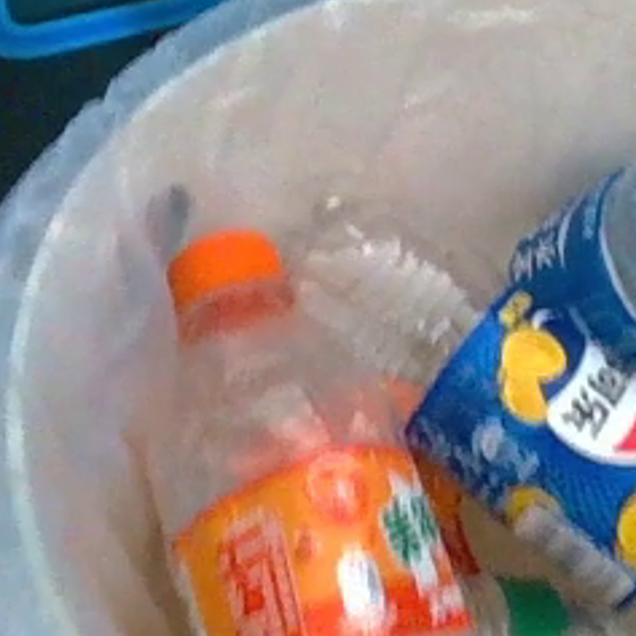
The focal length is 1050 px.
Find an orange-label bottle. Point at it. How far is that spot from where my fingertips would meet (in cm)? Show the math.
Where the fingertips would meet: pixel (464, 556), depth ≈ 9.3 cm
Orange-label bottle: pixel (318, 564), depth ≈ 21.1 cm
Forward = object depth − fingertip depth = 21.1 − 9.3 = 11.8 cm
Right of the fingertips ≈ -2.8 cm
Down from the fingertips ≈ 4.5 cm
Straight-line distance = √(forward² + right² + down²) = √(11.8² + (-2.8)² + 4.5²) = 12.9 cm
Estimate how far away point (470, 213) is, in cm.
34.0
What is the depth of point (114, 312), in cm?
23.7
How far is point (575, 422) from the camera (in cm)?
27.6
